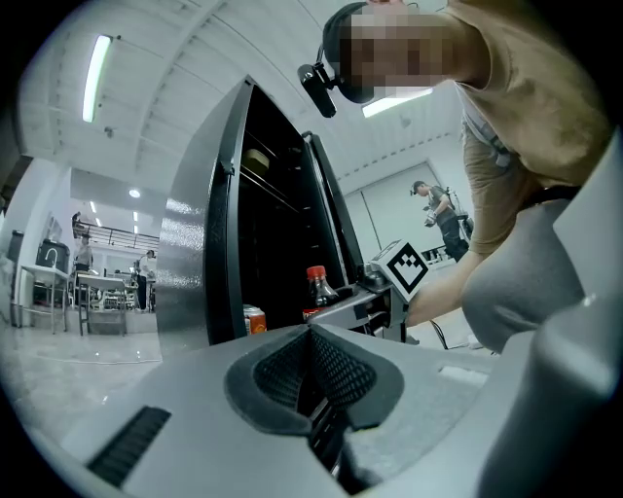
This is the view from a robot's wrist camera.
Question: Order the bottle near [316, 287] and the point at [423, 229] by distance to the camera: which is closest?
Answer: bottle near [316, 287]

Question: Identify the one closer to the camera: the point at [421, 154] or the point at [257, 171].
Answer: point at [257, 171]

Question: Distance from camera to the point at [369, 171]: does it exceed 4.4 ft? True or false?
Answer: true

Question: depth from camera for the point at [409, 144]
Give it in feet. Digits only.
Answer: 8.1

